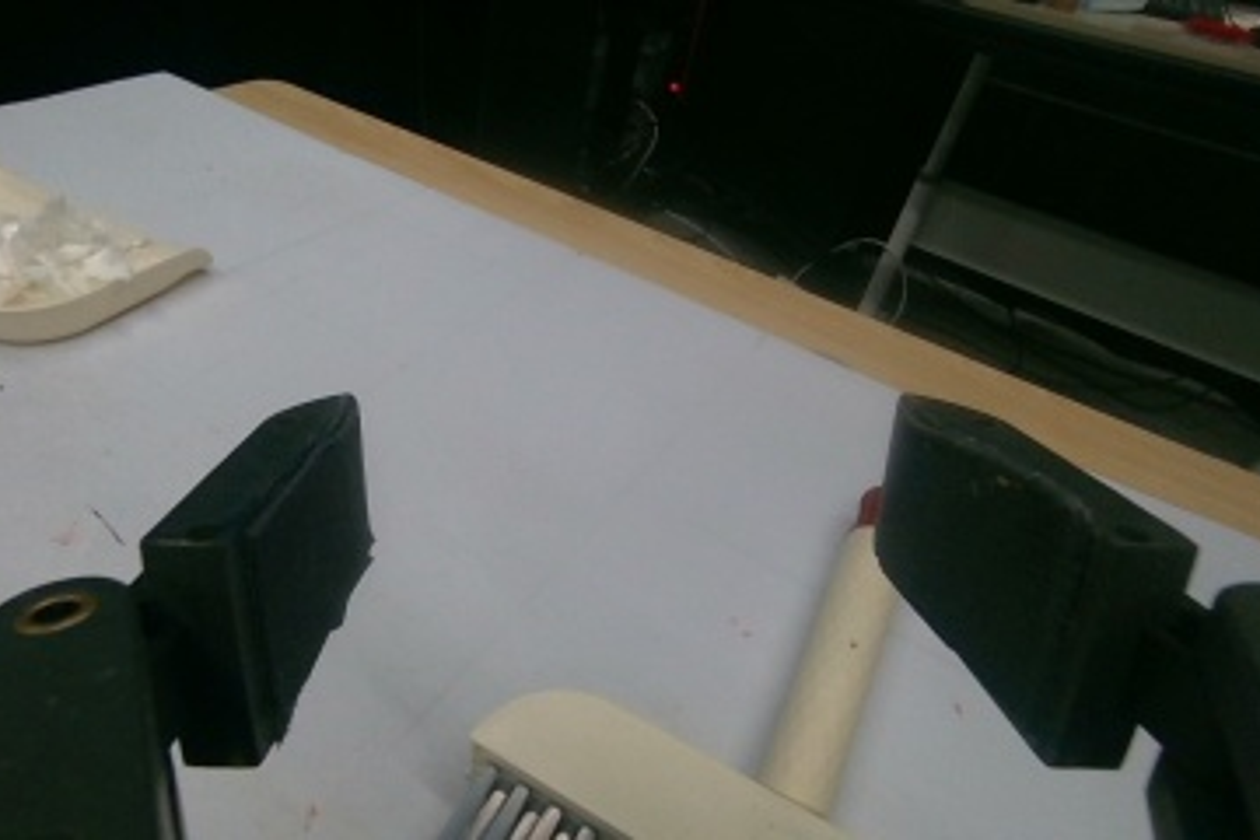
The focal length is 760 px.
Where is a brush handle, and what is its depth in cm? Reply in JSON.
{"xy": [817, 715], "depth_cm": 23.2}
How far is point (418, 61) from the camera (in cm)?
141.7
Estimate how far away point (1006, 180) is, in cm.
140.5
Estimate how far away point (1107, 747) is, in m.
0.07
